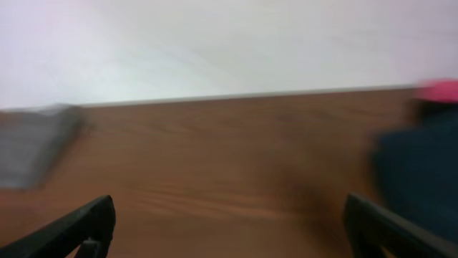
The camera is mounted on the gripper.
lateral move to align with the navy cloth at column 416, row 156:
32.5 cm right.
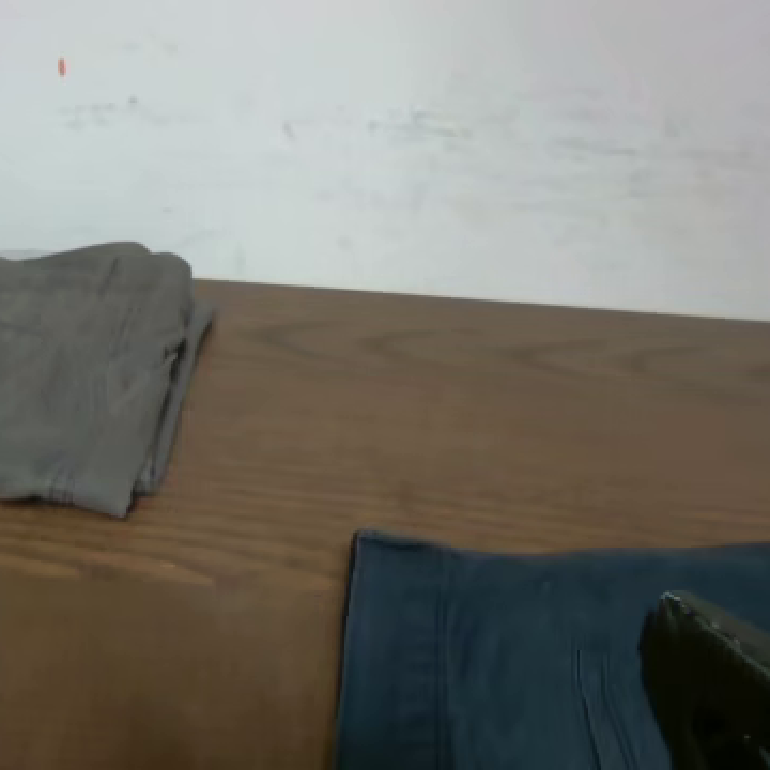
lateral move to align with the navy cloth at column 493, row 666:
7.3 cm right.
